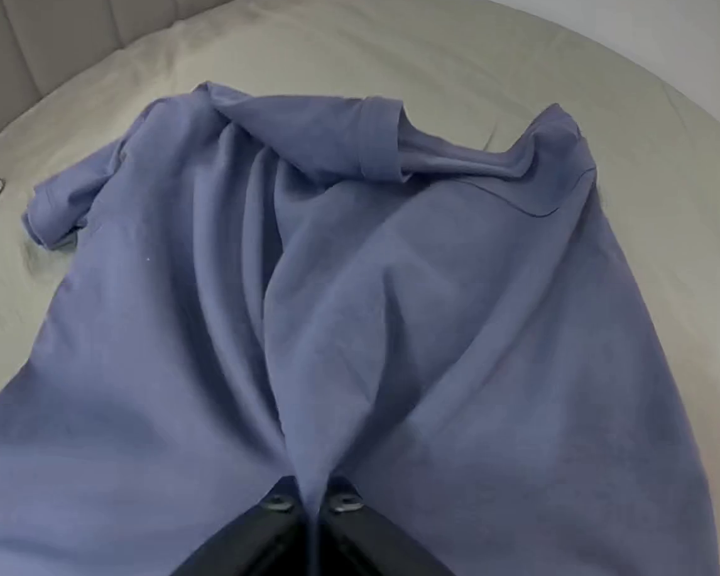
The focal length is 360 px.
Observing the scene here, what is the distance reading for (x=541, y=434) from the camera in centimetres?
12.6

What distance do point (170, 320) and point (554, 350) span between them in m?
0.163

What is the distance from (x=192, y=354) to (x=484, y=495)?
0.123m

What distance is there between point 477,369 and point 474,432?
0.024m

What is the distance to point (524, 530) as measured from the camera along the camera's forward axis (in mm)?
107

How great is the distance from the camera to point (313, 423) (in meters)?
0.105

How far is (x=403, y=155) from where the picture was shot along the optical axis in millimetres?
175

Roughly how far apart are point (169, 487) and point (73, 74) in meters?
0.586

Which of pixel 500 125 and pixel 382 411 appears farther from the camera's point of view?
pixel 500 125

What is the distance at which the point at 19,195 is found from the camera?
0.200m

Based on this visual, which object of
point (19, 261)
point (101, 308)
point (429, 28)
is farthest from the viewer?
point (429, 28)

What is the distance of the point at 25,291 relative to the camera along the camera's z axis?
14.9 cm

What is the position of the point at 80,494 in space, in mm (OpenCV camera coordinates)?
(-106, 77, 91)

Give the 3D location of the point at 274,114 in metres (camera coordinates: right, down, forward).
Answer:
(-0.043, -0.093, 0.171)

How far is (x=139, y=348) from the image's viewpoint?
0.377 ft

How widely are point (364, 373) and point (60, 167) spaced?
30.1 cm

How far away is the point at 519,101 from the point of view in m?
0.300

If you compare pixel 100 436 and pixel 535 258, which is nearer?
pixel 100 436

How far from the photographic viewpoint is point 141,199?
0.143 m

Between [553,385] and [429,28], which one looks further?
[429,28]

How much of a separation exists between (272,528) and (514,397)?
0.347ft

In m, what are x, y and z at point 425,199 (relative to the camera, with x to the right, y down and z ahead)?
(0.033, -0.044, 0.172)

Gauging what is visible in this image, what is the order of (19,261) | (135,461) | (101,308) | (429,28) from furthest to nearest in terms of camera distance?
(429,28)
(19,261)
(101,308)
(135,461)
